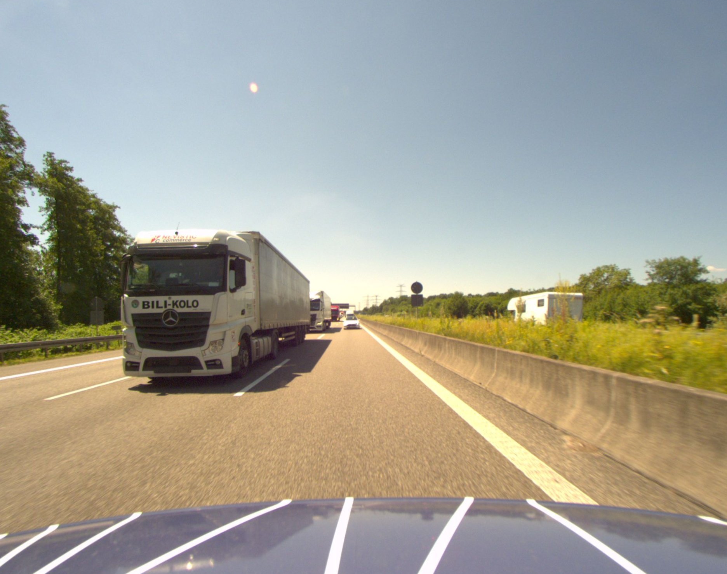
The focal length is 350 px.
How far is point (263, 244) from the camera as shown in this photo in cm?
1108

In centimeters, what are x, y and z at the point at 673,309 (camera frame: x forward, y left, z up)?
(3950, -3342, -264)

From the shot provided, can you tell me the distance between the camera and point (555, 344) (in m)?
7.01

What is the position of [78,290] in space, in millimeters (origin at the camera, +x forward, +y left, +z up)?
(35421, 29486, -378)

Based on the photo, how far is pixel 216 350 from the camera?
25.3 feet

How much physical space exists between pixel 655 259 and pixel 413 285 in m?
38.0

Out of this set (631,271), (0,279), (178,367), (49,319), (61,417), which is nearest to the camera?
(61,417)

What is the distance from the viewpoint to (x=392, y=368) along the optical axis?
10589 millimetres

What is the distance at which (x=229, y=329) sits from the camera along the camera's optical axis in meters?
8.04

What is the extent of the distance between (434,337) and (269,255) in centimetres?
647

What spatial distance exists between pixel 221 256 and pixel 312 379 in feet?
12.6

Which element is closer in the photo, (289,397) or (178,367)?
(289,397)

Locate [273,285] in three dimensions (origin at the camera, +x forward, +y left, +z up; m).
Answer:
(12.43, 3.21, 0.03)

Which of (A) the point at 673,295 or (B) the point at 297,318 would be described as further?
(A) the point at 673,295

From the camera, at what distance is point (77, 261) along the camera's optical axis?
39989 mm

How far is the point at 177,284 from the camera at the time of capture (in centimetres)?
784

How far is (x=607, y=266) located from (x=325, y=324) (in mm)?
62861

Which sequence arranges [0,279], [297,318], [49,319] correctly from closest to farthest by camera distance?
[297,318] < [0,279] < [49,319]

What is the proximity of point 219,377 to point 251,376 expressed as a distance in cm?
213

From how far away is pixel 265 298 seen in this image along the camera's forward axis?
11.1 m

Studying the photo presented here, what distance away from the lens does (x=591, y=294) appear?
20811mm

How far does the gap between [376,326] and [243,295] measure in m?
29.3

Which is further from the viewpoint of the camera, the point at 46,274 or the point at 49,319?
the point at 46,274
